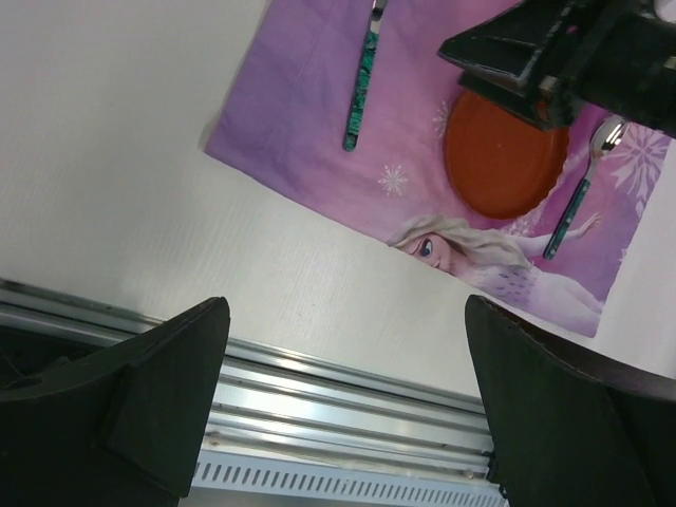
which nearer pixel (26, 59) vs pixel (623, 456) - pixel (623, 456)
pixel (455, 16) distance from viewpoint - 428 mm
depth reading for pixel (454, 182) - 457 mm
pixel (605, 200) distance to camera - 562 mm
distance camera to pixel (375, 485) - 494 mm
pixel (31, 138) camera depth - 315 mm
